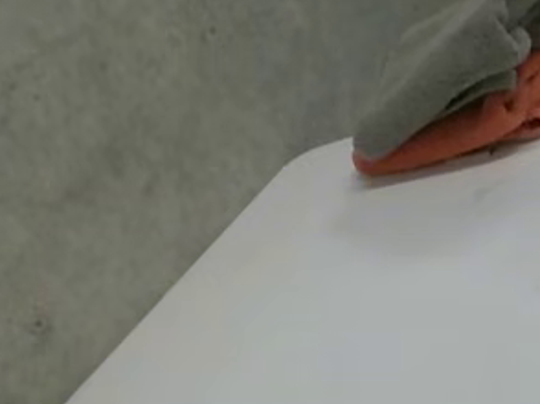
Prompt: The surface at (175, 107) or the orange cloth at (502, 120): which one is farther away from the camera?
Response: The surface at (175, 107)

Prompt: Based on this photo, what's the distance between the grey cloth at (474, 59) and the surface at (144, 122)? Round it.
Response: About 41 centimeters

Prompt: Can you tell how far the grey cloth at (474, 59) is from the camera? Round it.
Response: About 60 centimeters

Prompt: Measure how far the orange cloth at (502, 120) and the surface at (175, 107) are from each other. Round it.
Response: About 43 centimeters

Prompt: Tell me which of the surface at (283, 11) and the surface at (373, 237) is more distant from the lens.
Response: The surface at (283, 11)

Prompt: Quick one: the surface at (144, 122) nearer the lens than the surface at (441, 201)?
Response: No

